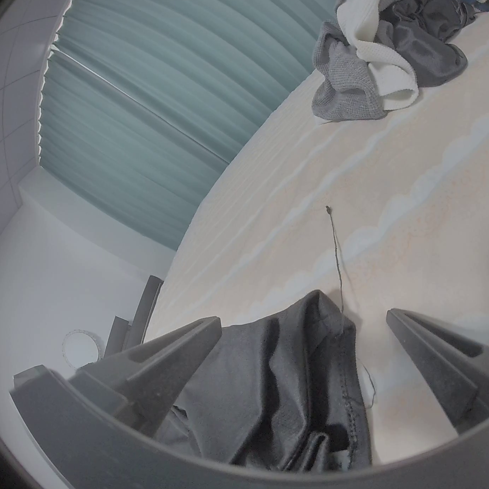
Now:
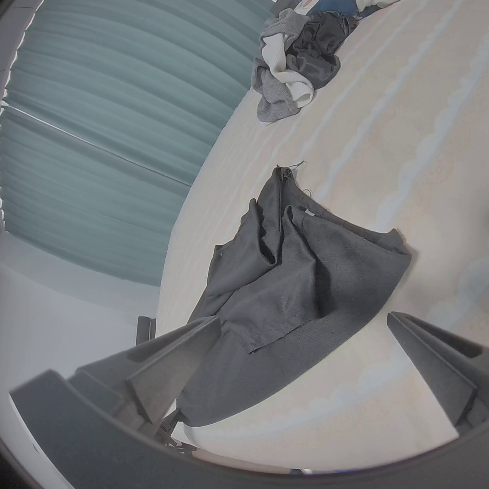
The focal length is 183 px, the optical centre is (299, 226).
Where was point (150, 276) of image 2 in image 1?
[172, 240]
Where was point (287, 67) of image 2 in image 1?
[376, 38]
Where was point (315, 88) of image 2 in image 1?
[422, 84]
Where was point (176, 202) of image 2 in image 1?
[211, 176]
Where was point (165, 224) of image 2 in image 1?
[196, 195]
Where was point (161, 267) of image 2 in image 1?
[184, 234]
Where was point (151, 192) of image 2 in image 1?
[188, 161]
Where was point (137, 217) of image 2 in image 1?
[170, 182]
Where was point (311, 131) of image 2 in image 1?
[414, 173]
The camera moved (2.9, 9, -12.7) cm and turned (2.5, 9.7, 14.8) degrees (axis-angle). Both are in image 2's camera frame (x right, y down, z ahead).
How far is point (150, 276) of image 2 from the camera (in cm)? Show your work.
Match in image 1: (172, 240)
Lens distortion: too large to triangulate
Depth by eye ≈ 197.5 cm
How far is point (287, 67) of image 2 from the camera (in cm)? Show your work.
Match in image 1: (376, 38)
Lens distortion: too large to triangulate
Depth by eye ≈ 27.3 cm
